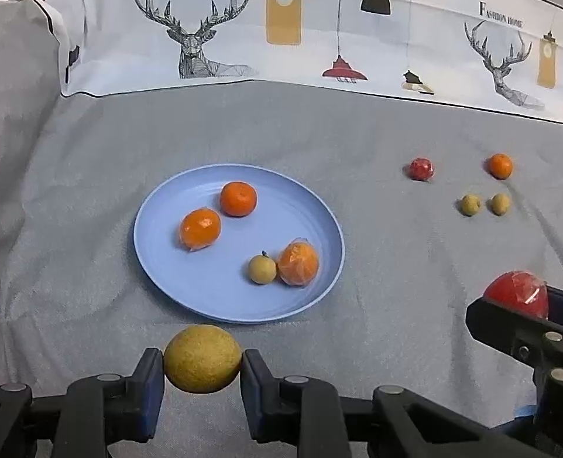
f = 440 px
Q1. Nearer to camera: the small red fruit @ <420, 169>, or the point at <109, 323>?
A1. The point at <109, 323>.

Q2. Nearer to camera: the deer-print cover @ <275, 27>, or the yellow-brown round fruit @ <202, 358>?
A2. The yellow-brown round fruit.

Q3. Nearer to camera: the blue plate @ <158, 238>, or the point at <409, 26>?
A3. The blue plate @ <158, 238>.

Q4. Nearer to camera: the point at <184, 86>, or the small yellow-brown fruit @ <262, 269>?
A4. The small yellow-brown fruit @ <262, 269>.

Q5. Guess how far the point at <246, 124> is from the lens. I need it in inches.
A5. 23.1 inches.

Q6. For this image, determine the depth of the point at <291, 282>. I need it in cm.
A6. 39.7 centimeters.

